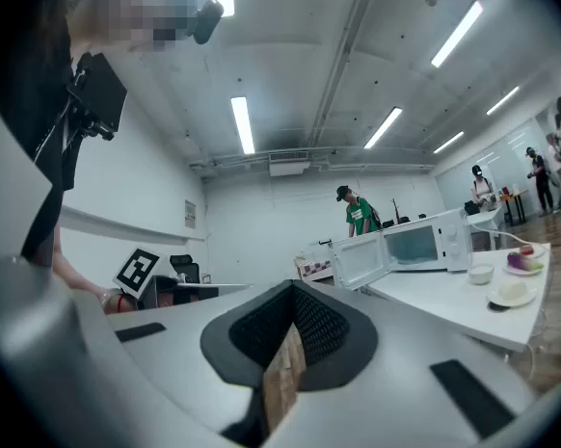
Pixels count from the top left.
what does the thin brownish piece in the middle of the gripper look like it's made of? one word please wood
depth from camera for the microwave at (415, 243)
(in cm) Digits only. 69
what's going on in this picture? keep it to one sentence a fisheye view from a gripper in a bright white room, with an open microwave and some dishes on a white table and a few people standing around in the background.
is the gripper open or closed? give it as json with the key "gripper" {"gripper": "closed"}
How far away from the viewer does the surface at (422, 225) sit? (in cm) Digits only. 49
What's the range from the camera to the surface at (364, 236)? (in cm) Digits only. 68
